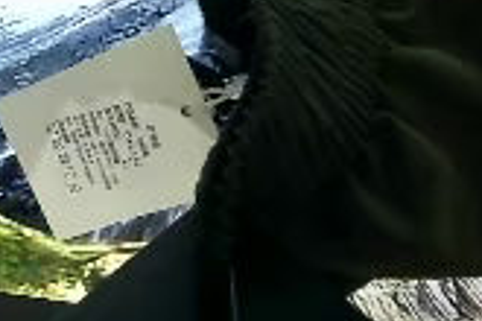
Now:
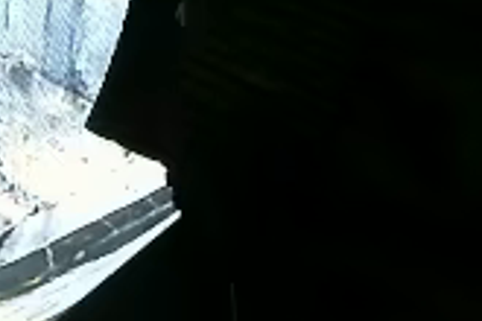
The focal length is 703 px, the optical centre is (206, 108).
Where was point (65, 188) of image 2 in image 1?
out of view
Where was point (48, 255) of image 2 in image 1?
out of view
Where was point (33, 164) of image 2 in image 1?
out of view
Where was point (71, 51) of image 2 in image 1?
out of view
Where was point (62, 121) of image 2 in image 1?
out of view
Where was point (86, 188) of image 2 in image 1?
out of view
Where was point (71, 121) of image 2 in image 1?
out of view
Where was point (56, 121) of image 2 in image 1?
out of view
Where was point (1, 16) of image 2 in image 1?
out of view
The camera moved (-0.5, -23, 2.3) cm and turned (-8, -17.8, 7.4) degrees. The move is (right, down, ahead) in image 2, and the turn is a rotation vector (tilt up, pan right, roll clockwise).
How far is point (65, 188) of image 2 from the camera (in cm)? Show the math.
Match in image 1: out of view, so can't triangulate
Estimated depth ~ 30.7 cm
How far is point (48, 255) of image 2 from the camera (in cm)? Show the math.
Match in image 1: out of view, so can't triangulate
Estimated depth ~ 31.0 cm
